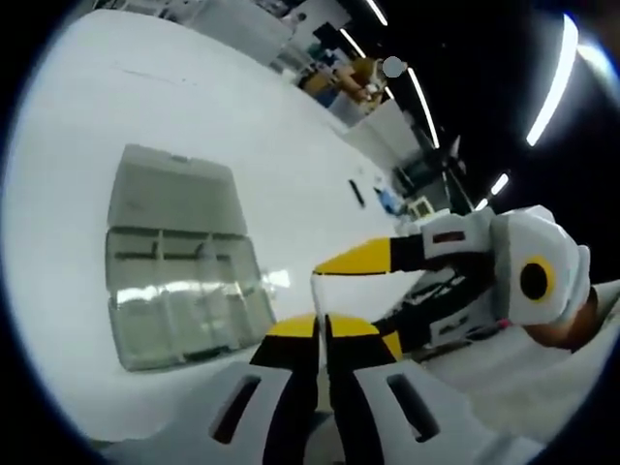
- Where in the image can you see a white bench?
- (291, 145)
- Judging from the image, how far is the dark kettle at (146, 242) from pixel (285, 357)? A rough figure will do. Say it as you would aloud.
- Not in view
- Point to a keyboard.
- No keyboard in view
